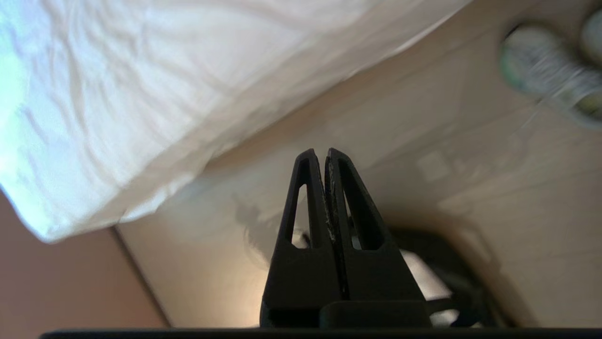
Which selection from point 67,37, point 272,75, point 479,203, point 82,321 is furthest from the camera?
point 82,321

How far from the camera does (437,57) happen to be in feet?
2.585

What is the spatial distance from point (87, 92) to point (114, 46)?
0.149 meters

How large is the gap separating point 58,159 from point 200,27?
0.624m

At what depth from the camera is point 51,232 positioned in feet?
3.337

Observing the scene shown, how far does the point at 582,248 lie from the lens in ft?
2.515

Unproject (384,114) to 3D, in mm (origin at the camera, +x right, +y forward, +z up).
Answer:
(247, 906, 164)

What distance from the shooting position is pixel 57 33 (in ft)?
2.011

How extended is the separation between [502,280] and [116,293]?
203.5 cm

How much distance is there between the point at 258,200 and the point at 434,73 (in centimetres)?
80.8

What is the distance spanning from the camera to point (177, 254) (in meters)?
1.749

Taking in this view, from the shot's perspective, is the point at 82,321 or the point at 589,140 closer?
the point at 589,140

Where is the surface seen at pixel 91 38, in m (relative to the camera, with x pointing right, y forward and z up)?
(-0.382, 0.558, 0.240)

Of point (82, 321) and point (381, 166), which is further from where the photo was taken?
point (82, 321)

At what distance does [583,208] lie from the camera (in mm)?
735

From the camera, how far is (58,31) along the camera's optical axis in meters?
0.610

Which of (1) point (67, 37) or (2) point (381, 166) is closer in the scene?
(1) point (67, 37)

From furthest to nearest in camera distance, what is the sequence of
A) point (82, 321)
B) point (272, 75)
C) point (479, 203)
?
1. point (82, 321)
2. point (479, 203)
3. point (272, 75)

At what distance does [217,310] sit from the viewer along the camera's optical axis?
173.9 centimetres

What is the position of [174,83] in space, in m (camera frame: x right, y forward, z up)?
(-0.202, 0.489, 0.139)

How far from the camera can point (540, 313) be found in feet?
2.850

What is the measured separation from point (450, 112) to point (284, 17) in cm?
60.9

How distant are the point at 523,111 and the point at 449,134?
17.1 centimetres
